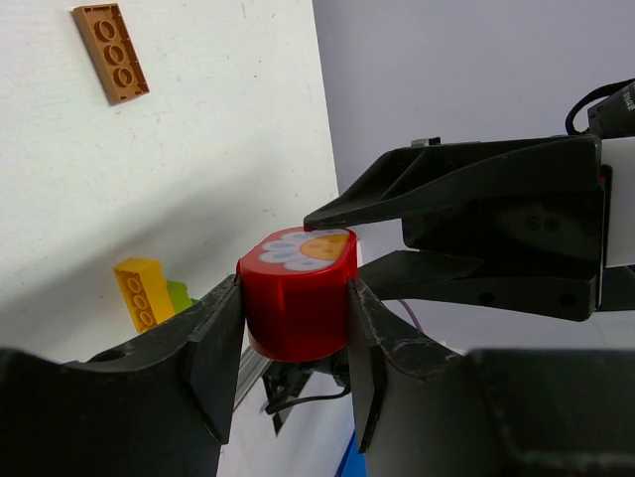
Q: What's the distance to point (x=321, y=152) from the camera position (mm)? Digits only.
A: 644
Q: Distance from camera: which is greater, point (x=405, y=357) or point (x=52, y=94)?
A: point (x=52, y=94)
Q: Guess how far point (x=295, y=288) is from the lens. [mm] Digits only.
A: 126
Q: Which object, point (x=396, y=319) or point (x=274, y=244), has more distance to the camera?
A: point (x=274, y=244)
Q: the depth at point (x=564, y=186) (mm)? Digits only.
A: 159
